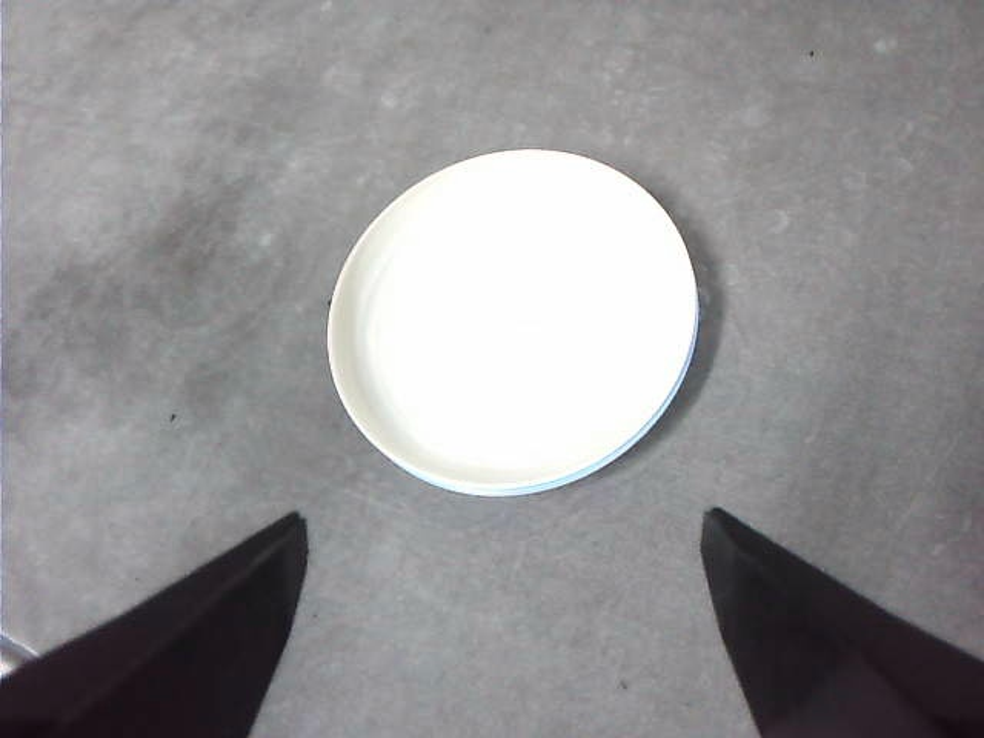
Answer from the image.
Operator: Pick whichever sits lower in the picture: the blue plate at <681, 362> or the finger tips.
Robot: The finger tips.
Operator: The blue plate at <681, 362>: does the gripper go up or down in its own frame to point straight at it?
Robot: Down.
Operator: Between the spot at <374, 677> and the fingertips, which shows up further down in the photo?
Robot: The spot at <374, 677>.
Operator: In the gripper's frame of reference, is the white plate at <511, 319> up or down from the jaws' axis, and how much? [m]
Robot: 0.05 meters down.
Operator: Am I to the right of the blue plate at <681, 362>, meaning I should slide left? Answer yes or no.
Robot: No.
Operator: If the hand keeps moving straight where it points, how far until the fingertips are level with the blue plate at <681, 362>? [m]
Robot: 0.22 meters.
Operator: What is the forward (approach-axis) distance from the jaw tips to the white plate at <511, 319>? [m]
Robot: 0.28 meters.
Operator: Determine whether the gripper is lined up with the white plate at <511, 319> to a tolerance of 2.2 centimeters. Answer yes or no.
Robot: No.
